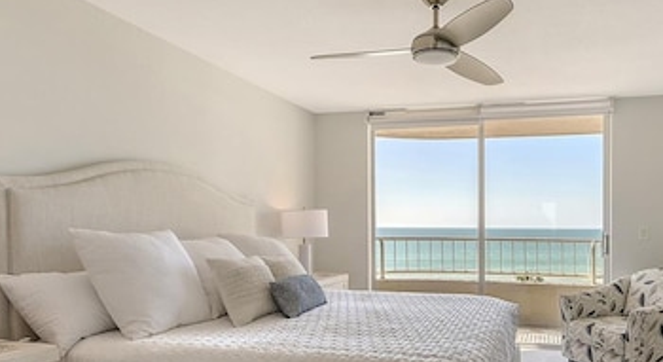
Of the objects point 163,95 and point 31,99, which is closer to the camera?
point 31,99

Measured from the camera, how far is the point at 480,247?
5012mm

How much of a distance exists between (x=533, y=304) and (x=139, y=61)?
4.49 meters

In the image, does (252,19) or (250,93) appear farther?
(250,93)

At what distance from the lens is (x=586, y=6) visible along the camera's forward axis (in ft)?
8.40

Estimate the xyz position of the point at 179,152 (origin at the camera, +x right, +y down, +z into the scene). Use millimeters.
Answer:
(-991, -177, 3643)

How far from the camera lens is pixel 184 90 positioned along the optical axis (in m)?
3.70

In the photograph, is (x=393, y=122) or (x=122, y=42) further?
(x=393, y=122)

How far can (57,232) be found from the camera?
268 centimetres

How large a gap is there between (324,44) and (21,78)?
63.3 inches

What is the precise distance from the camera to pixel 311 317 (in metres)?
2.65

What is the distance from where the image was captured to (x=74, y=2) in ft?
9.66

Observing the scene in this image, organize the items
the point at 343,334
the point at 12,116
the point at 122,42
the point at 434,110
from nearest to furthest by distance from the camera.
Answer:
1. the point at 343,334
2. the point at 12,116
3. the point at 122,42
4. the point at 434,110

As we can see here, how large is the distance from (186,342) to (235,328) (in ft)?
1.04

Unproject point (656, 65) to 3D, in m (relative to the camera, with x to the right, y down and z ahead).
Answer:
(2.37, -0.85, 3.45)

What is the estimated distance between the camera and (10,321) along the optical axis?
7.93ft

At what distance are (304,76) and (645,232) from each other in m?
3.31

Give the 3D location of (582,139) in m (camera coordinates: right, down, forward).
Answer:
(2.51, -0.42, 4.77)

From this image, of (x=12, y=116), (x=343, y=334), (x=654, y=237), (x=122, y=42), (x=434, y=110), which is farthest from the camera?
(x=434, y=110)

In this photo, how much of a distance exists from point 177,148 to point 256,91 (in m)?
1.14

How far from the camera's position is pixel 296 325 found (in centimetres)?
247

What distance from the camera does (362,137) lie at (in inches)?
213

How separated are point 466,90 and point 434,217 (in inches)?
62.1
